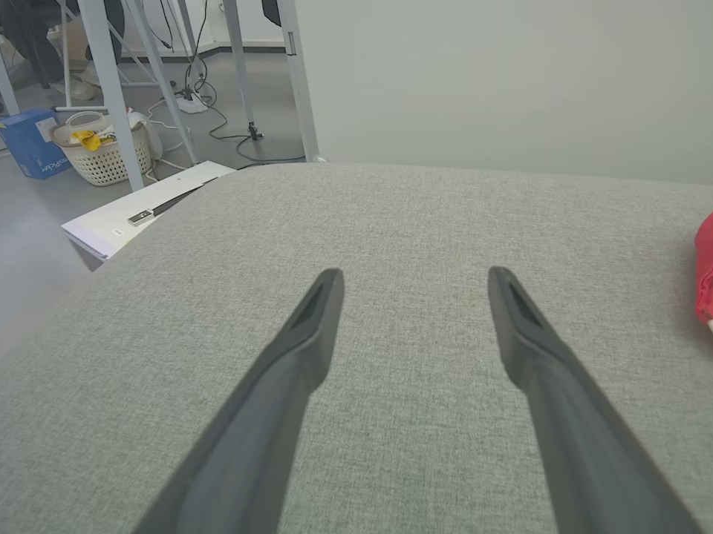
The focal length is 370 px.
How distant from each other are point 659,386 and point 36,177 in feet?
5.157

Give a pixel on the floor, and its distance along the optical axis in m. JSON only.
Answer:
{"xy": [226, 100], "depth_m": 1.677}

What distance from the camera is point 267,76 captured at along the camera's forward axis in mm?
2031

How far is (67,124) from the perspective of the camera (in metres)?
1.112

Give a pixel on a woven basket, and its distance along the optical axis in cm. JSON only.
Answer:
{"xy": [104, 153], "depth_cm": 105.6}

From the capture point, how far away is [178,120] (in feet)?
3.712

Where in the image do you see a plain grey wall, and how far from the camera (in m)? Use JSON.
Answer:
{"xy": [558, 74], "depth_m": 0.457}

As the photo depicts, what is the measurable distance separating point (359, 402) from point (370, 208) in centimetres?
17.6

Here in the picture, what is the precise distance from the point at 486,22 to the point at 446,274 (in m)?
0.411

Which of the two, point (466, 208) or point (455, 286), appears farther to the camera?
point (466, 208)

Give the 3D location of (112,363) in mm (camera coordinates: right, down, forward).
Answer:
(-135, 54, 217)

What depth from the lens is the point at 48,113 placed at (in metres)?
1.143

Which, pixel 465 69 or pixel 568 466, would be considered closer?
pixel 568 466

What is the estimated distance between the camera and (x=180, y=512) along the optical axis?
5.4 centimetres

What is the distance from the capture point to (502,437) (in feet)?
0.513

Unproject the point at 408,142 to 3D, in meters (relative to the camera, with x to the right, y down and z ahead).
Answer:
(0.087, -0.209, 0.591)

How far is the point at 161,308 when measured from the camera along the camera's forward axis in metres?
0.246

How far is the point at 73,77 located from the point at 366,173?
2040 millimetres

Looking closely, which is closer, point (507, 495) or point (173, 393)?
point (507, 495)

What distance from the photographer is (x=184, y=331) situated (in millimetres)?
228

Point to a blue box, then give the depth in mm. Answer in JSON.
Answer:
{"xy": [30, 144], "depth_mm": 1121}
